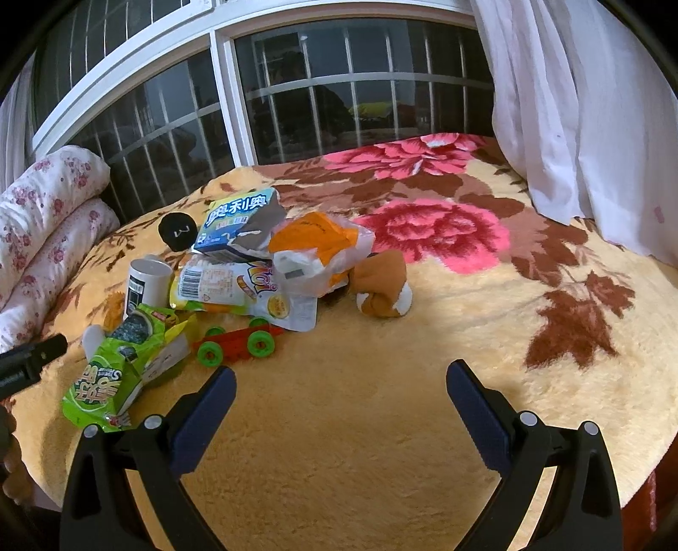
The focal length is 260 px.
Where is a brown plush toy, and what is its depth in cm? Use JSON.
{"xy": [381, 288], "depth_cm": 18.0}
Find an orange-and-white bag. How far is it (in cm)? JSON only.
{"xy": [322, 250], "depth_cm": 17.8}
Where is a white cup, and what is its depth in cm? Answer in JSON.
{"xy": [146, 284], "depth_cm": 17.7}
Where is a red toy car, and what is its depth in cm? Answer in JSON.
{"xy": [237, 339], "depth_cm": 17.5}
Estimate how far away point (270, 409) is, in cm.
14.1
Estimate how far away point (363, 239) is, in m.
0.221
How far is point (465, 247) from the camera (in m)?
0.260
